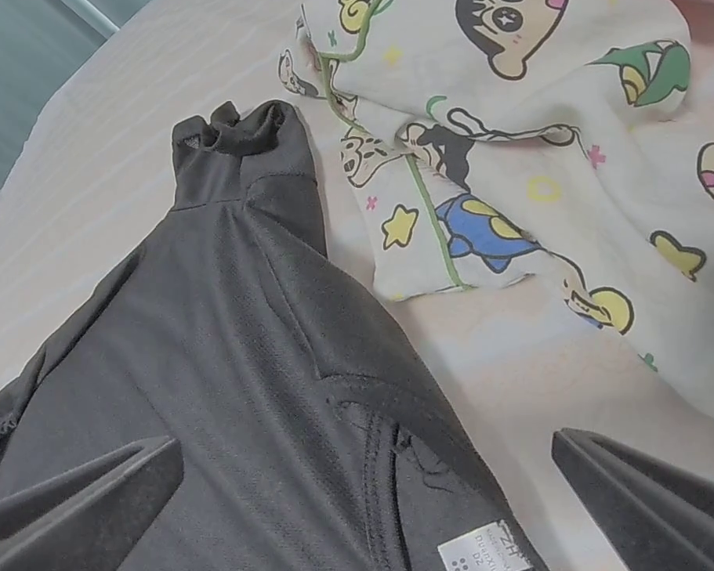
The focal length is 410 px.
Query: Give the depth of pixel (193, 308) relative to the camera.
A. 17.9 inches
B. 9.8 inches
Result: B
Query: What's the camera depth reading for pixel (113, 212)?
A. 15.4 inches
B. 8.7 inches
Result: A
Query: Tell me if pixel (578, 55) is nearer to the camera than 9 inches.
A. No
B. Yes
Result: B
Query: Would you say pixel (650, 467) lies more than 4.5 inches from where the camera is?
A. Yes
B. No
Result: B
